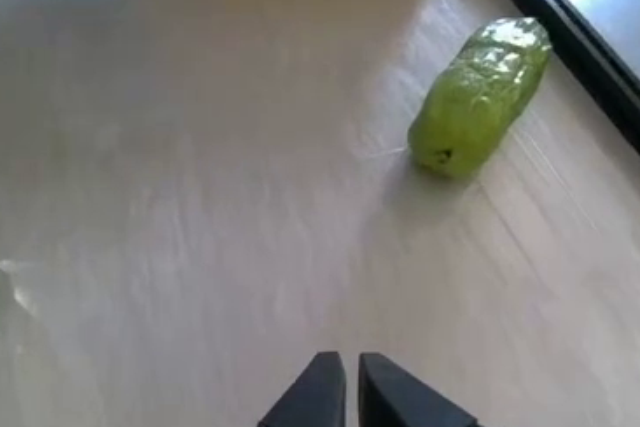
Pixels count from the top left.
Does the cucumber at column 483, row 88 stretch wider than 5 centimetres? no
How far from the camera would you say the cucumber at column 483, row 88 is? approx. 25.5 centimetres
